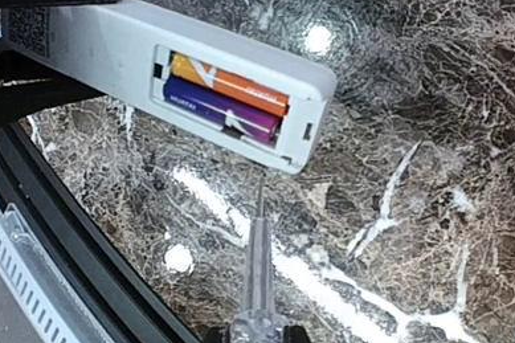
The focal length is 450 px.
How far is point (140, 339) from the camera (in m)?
0.289
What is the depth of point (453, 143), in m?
0.225
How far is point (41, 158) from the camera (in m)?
0.366
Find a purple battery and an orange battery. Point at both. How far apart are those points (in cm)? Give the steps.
Purple battery: pixel (207, 103), depth ≈ 15.7 cm
Orange battery: pixel (228, 84), depth ≈ 15.0 cm
Gap in the image plane ≈ 1.0 cm
Depth gap = 15.7 - 15.0 = 0.7 cm
Straight-line distance = √(gap in the image plane² + depth gap²) = √(1.0² + 0.7²) = 1.2 cm
